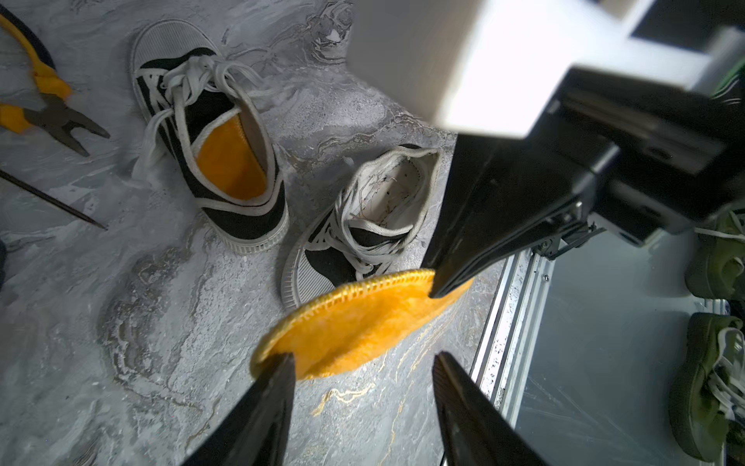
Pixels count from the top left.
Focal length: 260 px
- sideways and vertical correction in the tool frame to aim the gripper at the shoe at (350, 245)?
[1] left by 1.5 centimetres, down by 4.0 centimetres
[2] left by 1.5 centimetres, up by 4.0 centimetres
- 1
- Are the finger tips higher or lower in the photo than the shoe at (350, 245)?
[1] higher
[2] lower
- 2
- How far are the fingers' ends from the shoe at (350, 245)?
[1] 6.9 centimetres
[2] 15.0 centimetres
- 2
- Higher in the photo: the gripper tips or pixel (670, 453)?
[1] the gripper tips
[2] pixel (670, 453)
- 1
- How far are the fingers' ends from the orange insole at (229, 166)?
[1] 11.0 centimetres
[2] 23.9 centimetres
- 2
